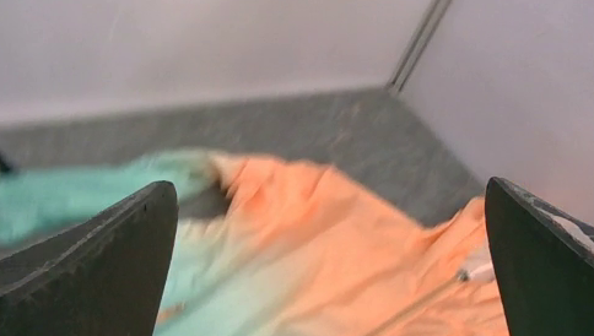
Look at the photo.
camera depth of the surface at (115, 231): 11.1 centimeters
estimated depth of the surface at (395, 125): 103.9 centimeters
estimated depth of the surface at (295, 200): 77.1 centimeters
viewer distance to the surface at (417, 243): 79.3 centimeters
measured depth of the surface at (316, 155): 89.7 centimeters
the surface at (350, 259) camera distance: 73.9 centimeters
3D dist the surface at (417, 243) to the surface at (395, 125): 31.5 centimeters
